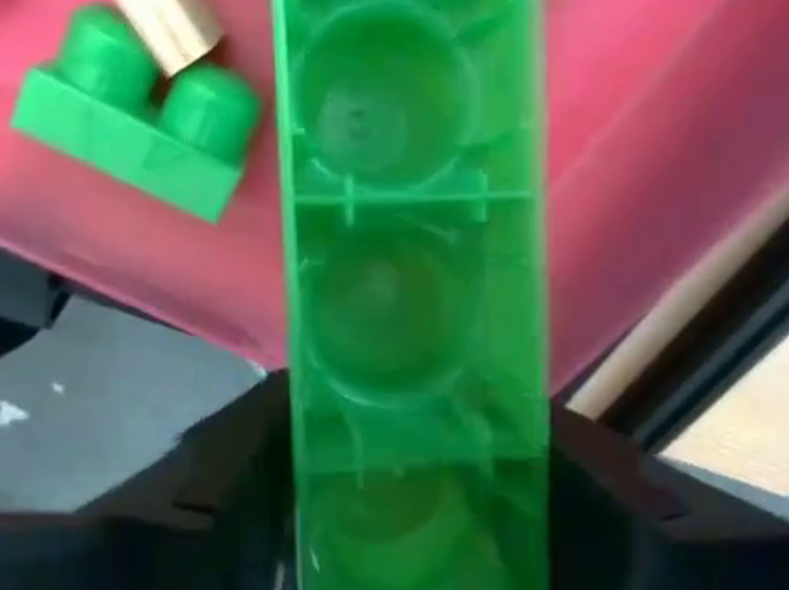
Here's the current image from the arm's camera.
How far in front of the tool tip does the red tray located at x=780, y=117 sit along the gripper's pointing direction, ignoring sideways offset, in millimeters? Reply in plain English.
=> Only counting the approach direction, the red tray located at x=780, y=117 is forward of the fingertip plane by 72 mm.
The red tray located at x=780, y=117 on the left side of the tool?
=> no
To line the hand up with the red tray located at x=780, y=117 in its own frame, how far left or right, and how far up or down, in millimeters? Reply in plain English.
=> In the gripper's frame, pointing the fingers straight at the red tray located at x=780, y=117 calls for a shift of 110 mm to the right and 42 mm up.
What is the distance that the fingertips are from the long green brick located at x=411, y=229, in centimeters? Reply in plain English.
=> The long green brick located at x=411, y=229 is located 3.3 cm from the end effector's fingertips.
